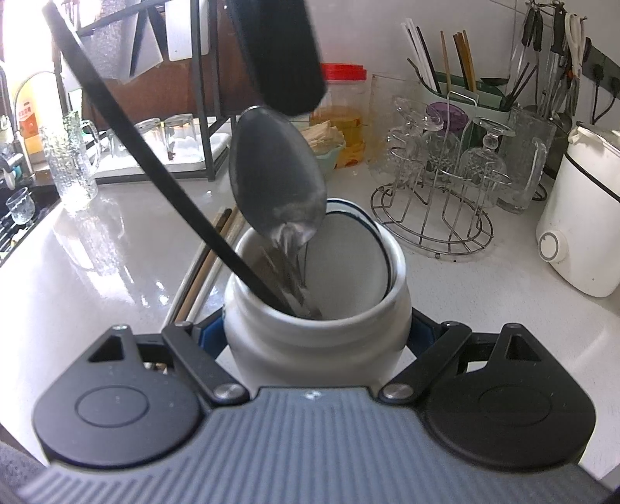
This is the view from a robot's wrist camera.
So how far away from us is the spot at 104,282 in this picture? Report lengths in mm. Tell me briefly.

Close to 243 mm.

Between the spot at 302,170 and the spot at 419,48, which is further from where the shot was taken? Tell me briefly.

The spot at 419,48 lies farther out.

distance from camera to the spot at 455,50? Report lengths in mm. Tell me briefly.

Its depth is about 384 mm.

Let me know whether the spot at 418,54 is farther from the camera than 160 mm.

yes

